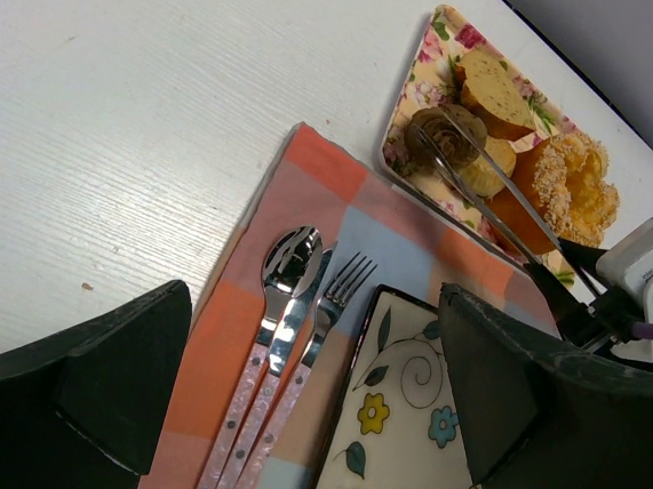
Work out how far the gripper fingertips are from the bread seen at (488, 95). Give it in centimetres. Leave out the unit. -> 36.8
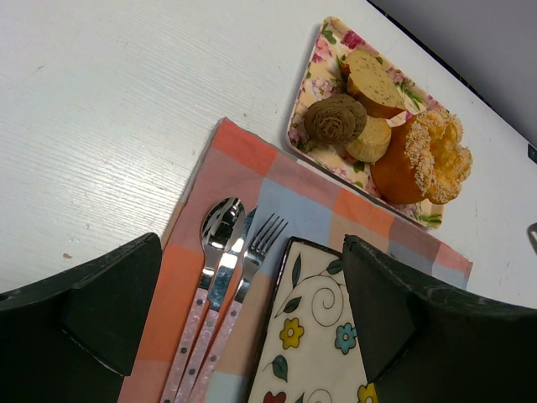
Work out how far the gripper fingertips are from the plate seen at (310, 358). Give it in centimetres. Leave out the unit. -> 27.6
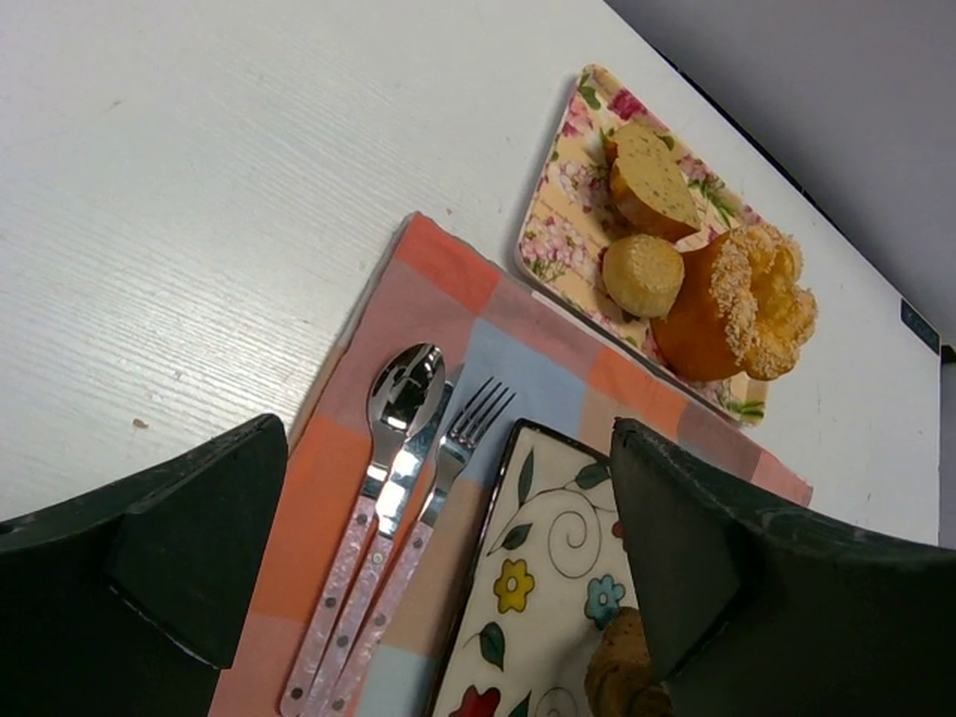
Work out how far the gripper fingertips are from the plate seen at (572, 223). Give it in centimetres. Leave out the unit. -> 34.7
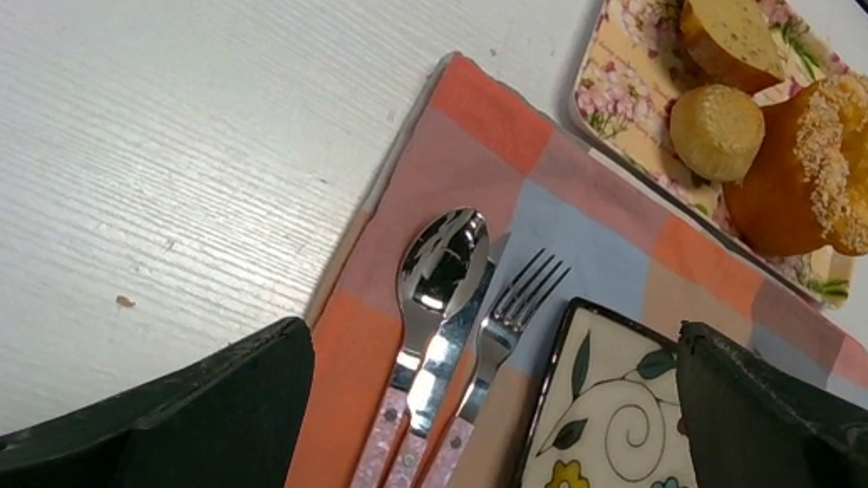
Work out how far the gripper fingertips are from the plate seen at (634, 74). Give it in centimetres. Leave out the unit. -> 33.4
